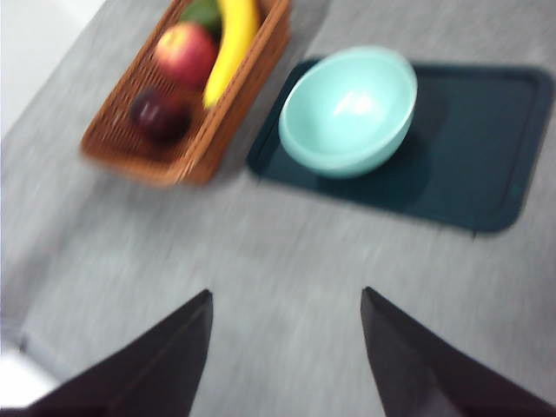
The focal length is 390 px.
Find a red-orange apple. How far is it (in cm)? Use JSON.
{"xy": [186, 51], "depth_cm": 47.3}
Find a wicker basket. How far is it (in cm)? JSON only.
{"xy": [113, 142], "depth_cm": 50.3}
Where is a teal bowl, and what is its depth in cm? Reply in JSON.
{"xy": [346, 115], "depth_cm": 40.1}
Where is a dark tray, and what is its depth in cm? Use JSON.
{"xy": [460, 168], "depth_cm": 33.6}
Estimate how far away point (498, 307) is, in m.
0.28
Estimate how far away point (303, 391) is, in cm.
30.9
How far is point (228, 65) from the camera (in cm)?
45.3
